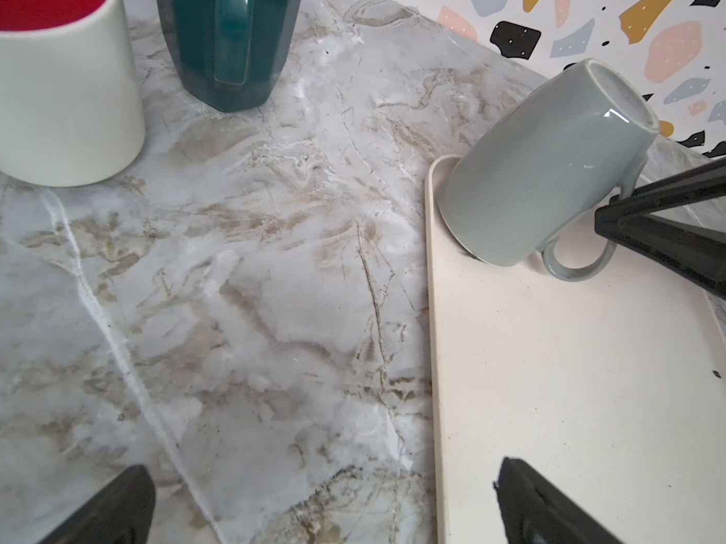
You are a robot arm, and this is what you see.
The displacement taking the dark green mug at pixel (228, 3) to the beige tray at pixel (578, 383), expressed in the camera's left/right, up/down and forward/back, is 0.21 m right, 0.17 m down and 0.09 m forward.
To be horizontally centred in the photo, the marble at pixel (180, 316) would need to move right.
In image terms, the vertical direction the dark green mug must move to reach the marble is down.
